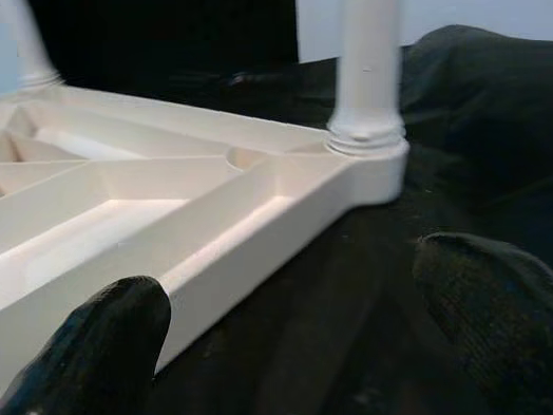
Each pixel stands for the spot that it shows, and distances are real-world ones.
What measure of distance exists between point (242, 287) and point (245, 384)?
0.173ft

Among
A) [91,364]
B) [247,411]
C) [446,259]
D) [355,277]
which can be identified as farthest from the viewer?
[355,277]

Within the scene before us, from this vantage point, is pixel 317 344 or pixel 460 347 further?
pixel 317 344

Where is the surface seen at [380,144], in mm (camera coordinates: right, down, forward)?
(66, -40, 279)

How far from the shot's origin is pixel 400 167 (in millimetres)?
289

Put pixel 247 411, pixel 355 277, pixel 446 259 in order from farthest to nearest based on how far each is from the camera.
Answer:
pixel 355 277
pixel 247 411
pixel 446 259

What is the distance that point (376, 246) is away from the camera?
0.26 meters

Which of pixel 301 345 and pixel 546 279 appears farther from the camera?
pixel 301 345

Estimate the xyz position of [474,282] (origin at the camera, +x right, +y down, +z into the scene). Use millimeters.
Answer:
(37, 14, 81)

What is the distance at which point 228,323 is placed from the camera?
214mm

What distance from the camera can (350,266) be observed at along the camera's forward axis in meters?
0.25

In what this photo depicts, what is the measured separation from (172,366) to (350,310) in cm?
9.2

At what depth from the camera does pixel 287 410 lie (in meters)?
0.17

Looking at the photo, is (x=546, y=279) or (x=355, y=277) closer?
(x=546, y=279)

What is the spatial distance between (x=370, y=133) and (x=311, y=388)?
16.4 centimetres

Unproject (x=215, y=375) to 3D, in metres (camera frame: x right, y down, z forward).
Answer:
(-0.027, 0.075, 0.187)

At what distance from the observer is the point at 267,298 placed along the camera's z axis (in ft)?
0.75

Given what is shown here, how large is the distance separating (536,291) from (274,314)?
160 mm

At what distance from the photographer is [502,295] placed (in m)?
0.07

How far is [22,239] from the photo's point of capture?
28.0cm

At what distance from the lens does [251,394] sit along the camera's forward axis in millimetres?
178

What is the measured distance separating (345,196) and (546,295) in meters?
0.22

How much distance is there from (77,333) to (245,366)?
0.441 feet
